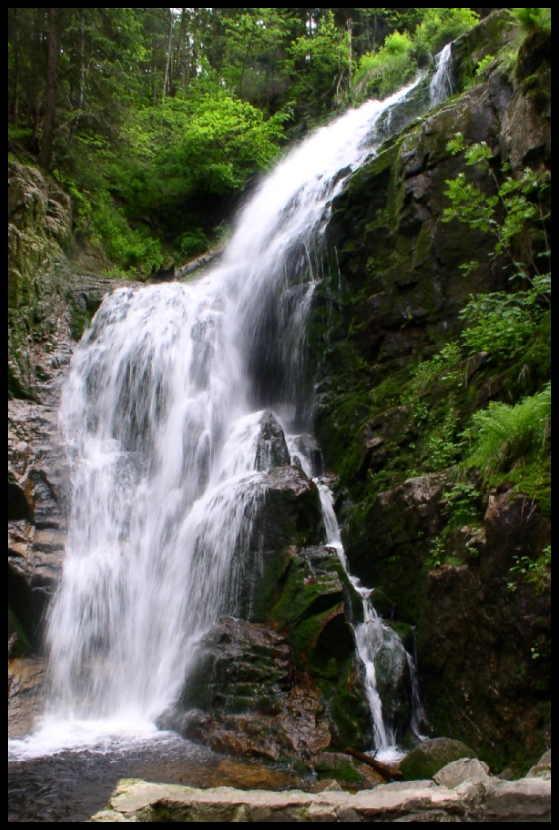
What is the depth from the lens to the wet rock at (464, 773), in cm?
361.7
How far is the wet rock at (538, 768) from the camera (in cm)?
353.7
